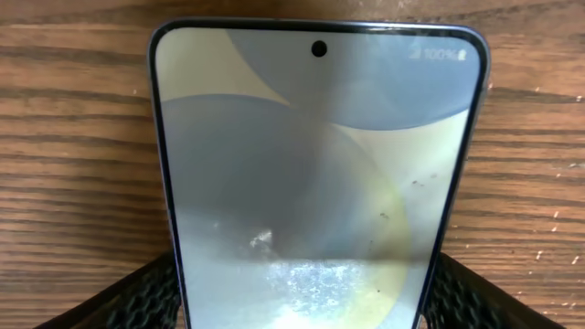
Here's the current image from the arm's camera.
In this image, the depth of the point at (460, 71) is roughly 7 centimetres.
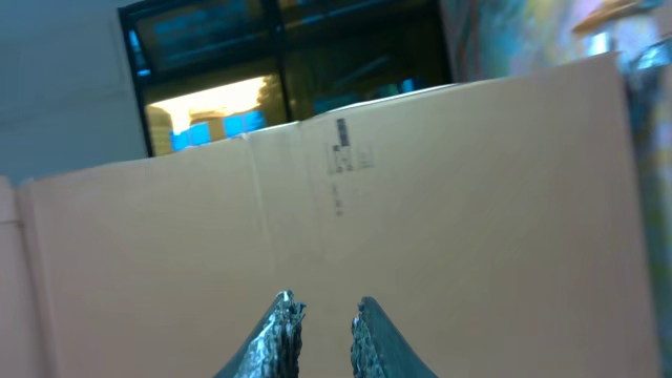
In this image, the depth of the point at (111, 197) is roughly 93 centimetres.
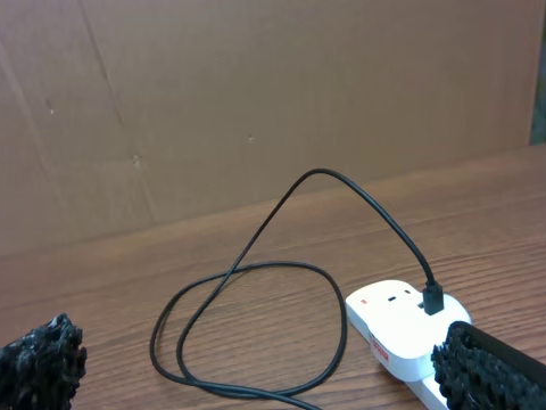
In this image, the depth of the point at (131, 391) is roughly 33 centimetres.
